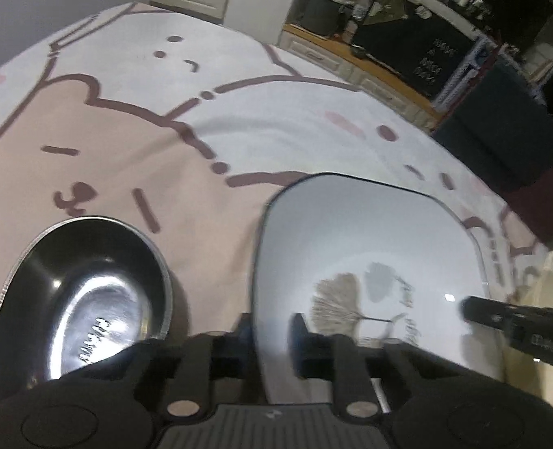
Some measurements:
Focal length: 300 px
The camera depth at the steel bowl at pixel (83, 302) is 0.14 meters.
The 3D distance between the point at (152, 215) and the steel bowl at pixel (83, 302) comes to 0.08 meters.
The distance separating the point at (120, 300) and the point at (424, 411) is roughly 0.16 meters.
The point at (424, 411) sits 0.05 meters from the camera.
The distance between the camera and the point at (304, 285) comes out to 0.16 meters.
